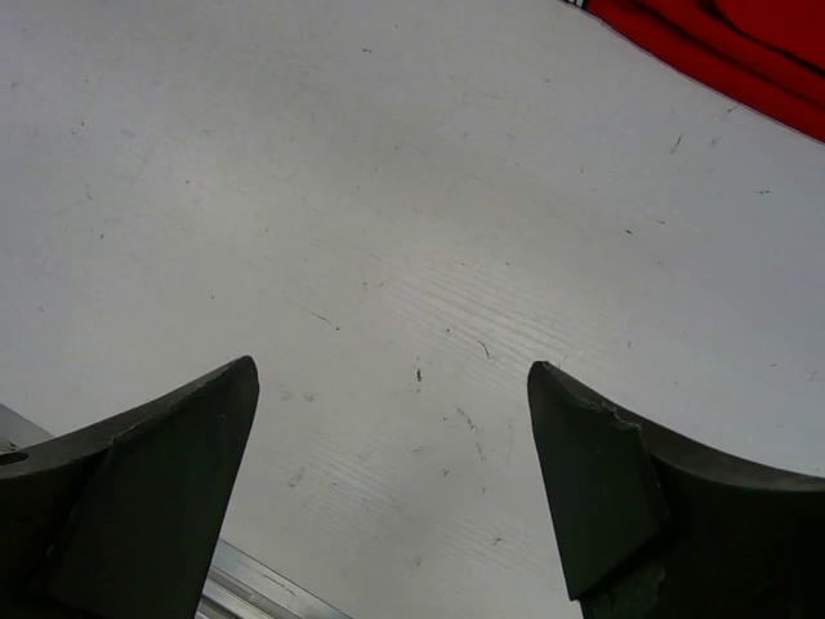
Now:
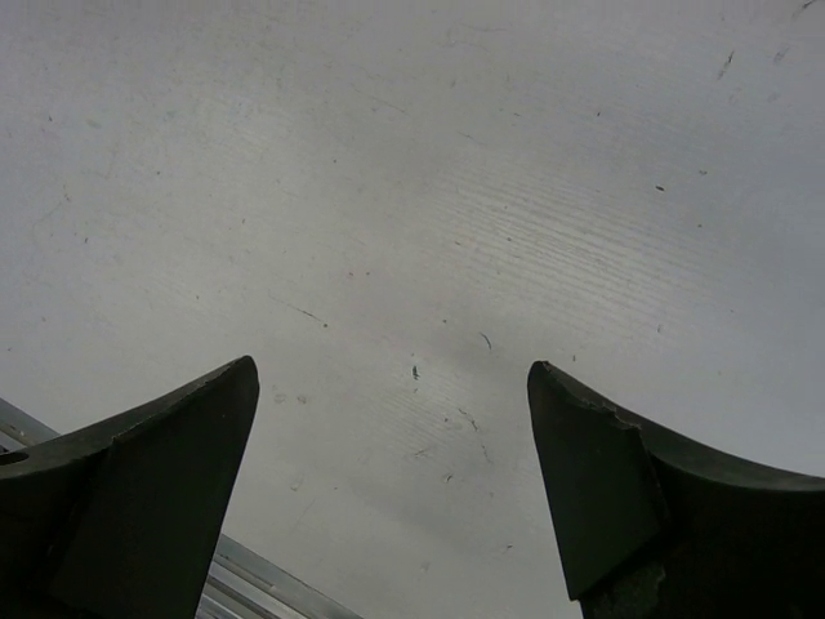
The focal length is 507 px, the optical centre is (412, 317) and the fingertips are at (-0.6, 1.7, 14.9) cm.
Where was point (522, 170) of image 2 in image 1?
[520, 209]
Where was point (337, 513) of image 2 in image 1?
[334, 509]
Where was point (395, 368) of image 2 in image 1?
[400, 370]
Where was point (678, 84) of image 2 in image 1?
[642, 154]
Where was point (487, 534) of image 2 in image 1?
[479, 528]
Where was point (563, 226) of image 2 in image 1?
[552, 256]
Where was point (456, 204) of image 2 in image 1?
[464, 231]
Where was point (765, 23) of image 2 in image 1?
[702, 118]
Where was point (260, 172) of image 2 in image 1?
[287, 189]
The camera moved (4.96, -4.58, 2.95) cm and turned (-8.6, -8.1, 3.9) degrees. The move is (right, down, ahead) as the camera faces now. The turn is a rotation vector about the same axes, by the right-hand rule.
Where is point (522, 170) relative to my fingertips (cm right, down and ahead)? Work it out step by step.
Match in image 1: (520, 209)
Lens distortion: small
Without the rotation = (520, 209) rotated by (8.6, 8.1, -3.9) degrees = (594, 109)
Parallax in x = 594 - 522 = 72 px
Pixels from centre = 594 - 412 = 182 px
Depth = (focal length × move right - pixels from centre × move ahead) / parallax = (507 × 4.96 - 182 × 2.95) / 72 = (2514.72 - 536.9) / 72 = 1977.82 / 72 = 27.5 cm
Right of the camera = (x - centre x) × depth / focal length = (522 - 412) × 27.5 / 507 = 6.0 cm
Down from the camera = (y - centre y) × depth / focal length = (170 - 317) × 27.5 / 507 = -8.0 cm
From the fingertips = (right, down, depth) - fingertips = (6.0, -8.0, 27.5) - (-0.6, 1.7, 14.9) = (6.6, -9.7, 12.6) cm
Between the fingers? no
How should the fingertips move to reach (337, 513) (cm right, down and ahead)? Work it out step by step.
Match in image 1: (334, 509)
Lens distortion: small
Without the rotation = (334, 509) rotated by (8.6, 8.1, -3.9) degrees = (418, 427)
Parallax in y = 427 - 513 = -86 px
Pixels from centre = 427 - 317 = 110 px
Depth = (focal length × move down - pixels from centre × move ahead) / parallax = (507 × (-4.58) - 110 × 2.95) / (-86) = (-2322.06 - 324.5) / (-86) = -2646.56 / (-86) = 30.8 cm
Right of the camera = (x - centre x) × depth / focal length = (337 - 412) × 30.8 / 507 = -4.6 cm
Down from the camera = (y - centre y) × depth / focal length = (513 - 317) × 30.8 / 507 = 11.9 cm
From the fingertips = (right, down, depth) - fingertips = (-4.6, 11.9, 30.8) - (-0.6, 1.7, 14.9) = (-4.0, 10.2, 15.9) cm
Between the fingers? no
